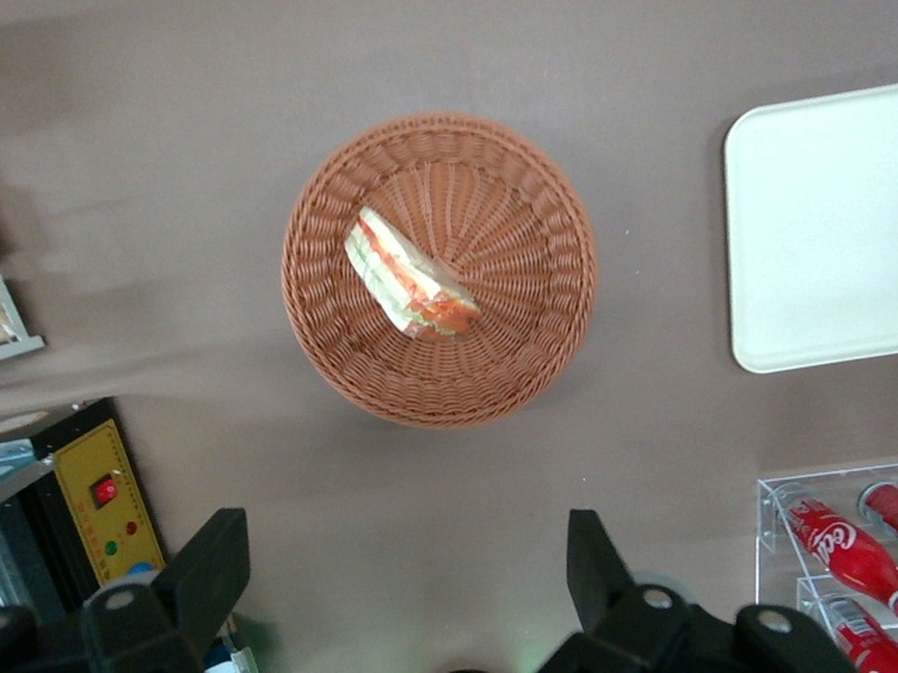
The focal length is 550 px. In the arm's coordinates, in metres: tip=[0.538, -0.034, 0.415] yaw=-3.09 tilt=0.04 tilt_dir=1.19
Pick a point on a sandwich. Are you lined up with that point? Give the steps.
Sandwich: pixel (411, 274)
Spot straight below the gripper: (443, 327)
Gap right in the image ≈ -0.025 m
Gap up in the image ≈ 0.049 m
Image right, in the arm's axes = (cos(yaw), sin(yaw)) = (cos(-3.09), sin(-3.09)) = (-0.999, -0.052)
Image up, in the arm's axes = (-sin(yaw), cos(yaw)) = (0.052, -0.999)
Move = gap right · image right + gap up · image up = -0.025 · (-0.999, -0.052) + 0.049 · (0.052, -0.999) = (0.028, -0.048) m
Target = tip + move = (0.538, -0.034) + (0.028, -0.048) = (0.566, -0.082) m
Distance to move = √(0.028² + (-0.048)²) = 0.056 m
Lined up (within 0.02 m)? 0.056 ≥ 0.02, so no
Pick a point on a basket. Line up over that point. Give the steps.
Basket: pixel (526, 358)
Spot straight below the gripper: (443, 327)
Gap right in the image ≈ 0.081 m
Gap up in the image ≈ -0.042 m
Image right, in the arm's axes = (cos(yaw), sin(yaw)) = (cos(-3.09), sin(-3.09)) = (-0.999, -0.052)
Image up, in the arm's axes = (-sin(yaw), cos(yaw)) = (0.052, -0.999)
Move = gap right · image right + gap up · image up = 0.081 · (-0.999, -0.052) + (-0.042) · (0.052, -0.999) = (-0.083, 0.038) m
Target = tip + move = (0.538, -0.034) + (-0.083, 0.038) = (0.455, 0.004) m
Distance to move = √((-0.083)² + 0.038²) = 0.091 m
Lined up already (within 0.02 m)? 0.091 ≥ 0.02, so no
